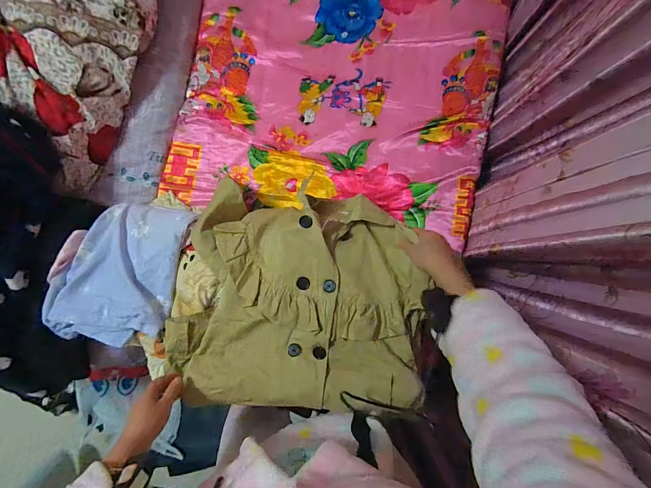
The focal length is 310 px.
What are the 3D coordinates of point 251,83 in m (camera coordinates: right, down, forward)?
(-0.195, -0.421, 0.814)

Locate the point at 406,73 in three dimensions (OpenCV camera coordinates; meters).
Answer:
(0.210, -0.447, 0.809)

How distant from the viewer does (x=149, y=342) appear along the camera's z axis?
0.639m

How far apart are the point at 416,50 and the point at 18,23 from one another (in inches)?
34.57

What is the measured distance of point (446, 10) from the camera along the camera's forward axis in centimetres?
83.3

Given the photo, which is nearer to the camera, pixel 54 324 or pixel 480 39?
pixel 54 324

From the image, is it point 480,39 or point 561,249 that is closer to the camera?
point 561,249

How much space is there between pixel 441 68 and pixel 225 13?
1.909ft

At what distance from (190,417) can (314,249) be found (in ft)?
3.295

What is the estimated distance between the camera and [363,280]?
60.7 cm

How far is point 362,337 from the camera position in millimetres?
578

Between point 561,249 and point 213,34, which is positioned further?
point 213,34

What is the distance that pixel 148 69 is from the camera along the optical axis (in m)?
0.767

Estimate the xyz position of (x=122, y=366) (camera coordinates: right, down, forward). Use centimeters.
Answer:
(-69.7, 42.1, 106.5)

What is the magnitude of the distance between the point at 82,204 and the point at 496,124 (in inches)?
40.74

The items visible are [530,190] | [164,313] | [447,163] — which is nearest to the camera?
[530,190]

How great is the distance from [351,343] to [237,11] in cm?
87.8

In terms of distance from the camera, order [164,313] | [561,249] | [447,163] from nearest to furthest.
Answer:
[561,249], [164,313], [447,163]

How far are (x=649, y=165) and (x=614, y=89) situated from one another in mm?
276

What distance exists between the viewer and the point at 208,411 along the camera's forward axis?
1.220 m

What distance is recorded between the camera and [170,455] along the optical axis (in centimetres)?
112.4

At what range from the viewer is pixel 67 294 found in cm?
64.0

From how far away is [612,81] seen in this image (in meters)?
0.539
